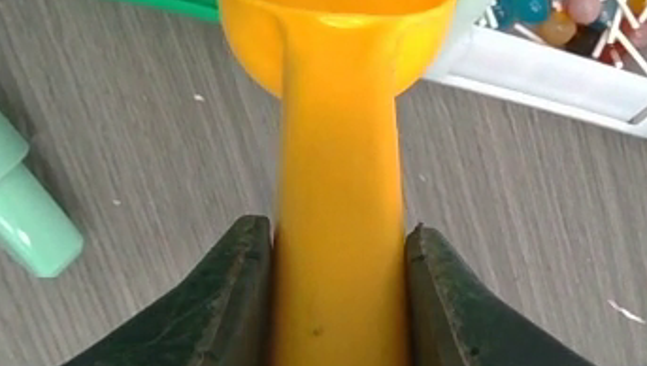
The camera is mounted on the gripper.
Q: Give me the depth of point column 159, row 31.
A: Around 27.9 centimeters.
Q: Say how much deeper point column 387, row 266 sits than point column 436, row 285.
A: Around 2.1 centimeters.
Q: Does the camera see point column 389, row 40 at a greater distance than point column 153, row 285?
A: No.
